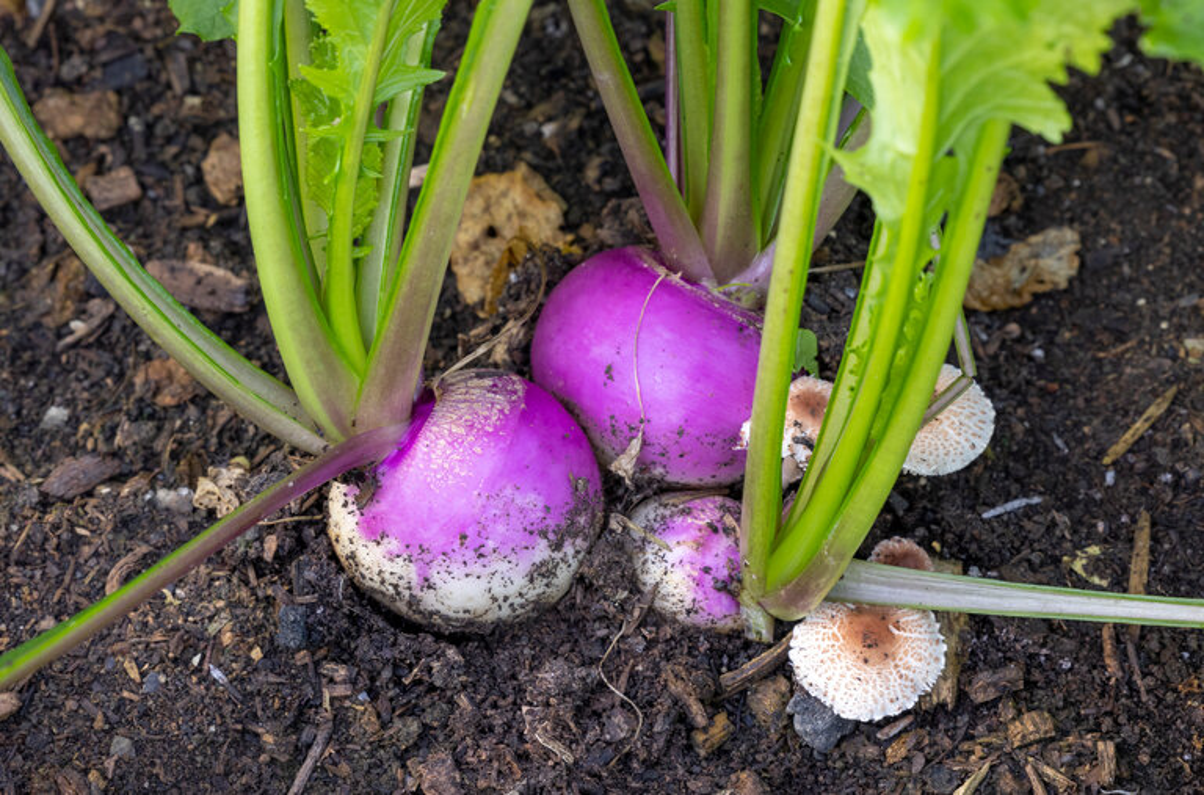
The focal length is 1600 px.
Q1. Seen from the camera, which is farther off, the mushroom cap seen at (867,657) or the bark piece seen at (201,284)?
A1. Of the mushroom cap seen at (867,657) and the bark piece seen at (201,284), the one sitting further away is the bark piece.

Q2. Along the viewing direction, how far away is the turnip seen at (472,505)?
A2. From the lens, the turnip seen at (472,505) is about 15.5 in away.

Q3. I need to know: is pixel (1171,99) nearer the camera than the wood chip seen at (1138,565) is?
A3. No

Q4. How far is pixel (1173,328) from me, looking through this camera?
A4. Relative to the camera, pixel (1173,328) sits at a depth of 18.4 in.

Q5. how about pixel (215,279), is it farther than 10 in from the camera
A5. Yes

